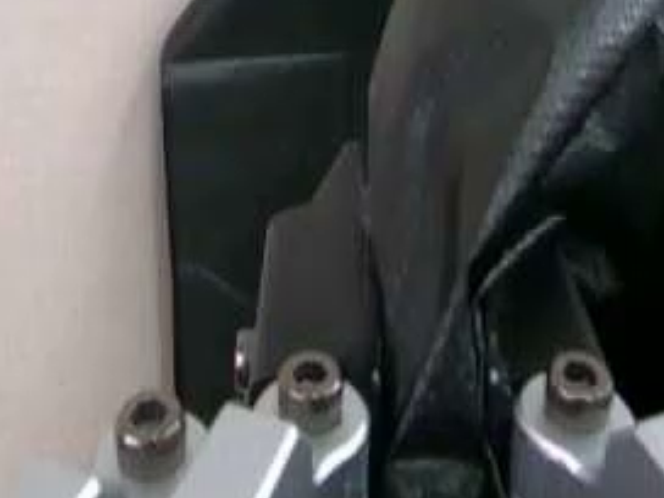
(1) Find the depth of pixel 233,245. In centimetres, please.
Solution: 32.2
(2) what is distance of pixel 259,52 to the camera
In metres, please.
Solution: 0.311
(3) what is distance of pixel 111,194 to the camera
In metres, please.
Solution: 0.312
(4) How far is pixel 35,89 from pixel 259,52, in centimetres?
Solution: 8.5
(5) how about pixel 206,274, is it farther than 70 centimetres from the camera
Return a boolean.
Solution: false
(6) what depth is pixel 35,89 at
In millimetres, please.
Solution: 286
